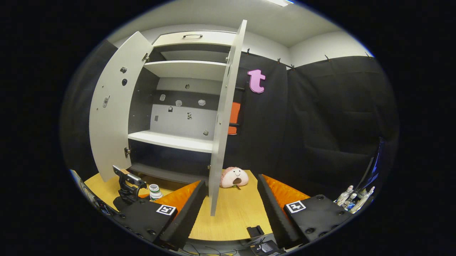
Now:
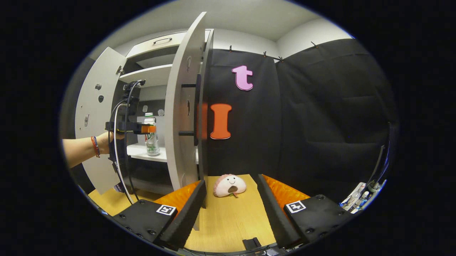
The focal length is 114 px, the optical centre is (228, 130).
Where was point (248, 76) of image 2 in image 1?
[261, 80]
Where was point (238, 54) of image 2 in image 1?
[254, 57]
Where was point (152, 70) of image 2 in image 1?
[179, 63]
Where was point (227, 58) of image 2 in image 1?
[244, 60]
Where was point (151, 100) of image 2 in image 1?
[168, 90]
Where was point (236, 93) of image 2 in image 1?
[248, 94]
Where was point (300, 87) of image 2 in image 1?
[306, 96]
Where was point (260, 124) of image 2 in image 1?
[266, 126]
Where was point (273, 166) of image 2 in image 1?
[271, 166]
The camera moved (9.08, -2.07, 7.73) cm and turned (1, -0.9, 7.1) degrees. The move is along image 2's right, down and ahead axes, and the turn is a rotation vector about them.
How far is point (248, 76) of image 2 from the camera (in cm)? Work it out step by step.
In image 1: (261, 80)
Lens distortion: too large to triangulate
Depth by eye ≈ 96.8 cm
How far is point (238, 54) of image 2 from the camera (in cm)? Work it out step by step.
In image 1: (254, 57)
Lens distortion: too large to triangulate
Depth by eye ≈ 94.5 cm
